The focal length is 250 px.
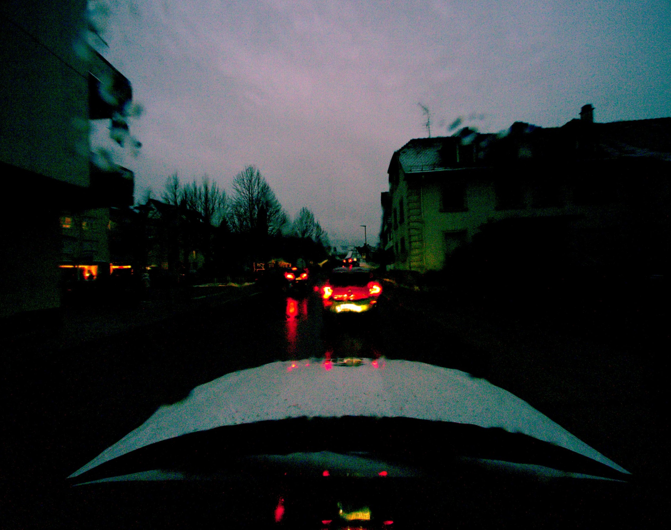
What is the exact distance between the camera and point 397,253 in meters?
20.2

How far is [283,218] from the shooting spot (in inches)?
1044

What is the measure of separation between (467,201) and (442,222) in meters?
1.78

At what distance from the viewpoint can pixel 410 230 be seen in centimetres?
1454

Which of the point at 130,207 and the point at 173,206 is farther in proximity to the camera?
the point at 173,206

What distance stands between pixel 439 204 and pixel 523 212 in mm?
4561

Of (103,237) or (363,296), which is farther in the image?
(103,237)

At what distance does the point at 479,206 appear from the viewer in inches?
559

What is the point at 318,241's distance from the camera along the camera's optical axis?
154 feet

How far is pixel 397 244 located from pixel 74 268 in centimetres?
1788

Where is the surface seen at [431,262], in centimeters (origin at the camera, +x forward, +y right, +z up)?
(1439, 522, 8)

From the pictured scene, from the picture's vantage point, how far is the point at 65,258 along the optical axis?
6.95 meters

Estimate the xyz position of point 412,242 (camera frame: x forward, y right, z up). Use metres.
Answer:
(14.52, 4.19, 1.20)

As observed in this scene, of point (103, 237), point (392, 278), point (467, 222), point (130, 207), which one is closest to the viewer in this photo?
point (130, 207)

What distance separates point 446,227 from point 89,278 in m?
18.5

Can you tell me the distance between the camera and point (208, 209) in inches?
435

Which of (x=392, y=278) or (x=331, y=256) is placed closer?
(x=392, y=278)

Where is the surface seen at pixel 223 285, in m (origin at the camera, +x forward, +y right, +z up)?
(19.59, -9.10, -1.68)

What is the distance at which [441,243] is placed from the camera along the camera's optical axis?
14212mm

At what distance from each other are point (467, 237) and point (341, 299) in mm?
10922

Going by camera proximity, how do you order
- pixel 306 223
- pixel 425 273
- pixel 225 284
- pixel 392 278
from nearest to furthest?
1. pixel 425 273
2. pixel 392 278
3. pixel 225 284
4. pixel 306 223

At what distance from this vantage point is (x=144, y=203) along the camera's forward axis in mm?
10112

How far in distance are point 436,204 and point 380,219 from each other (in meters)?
15.3
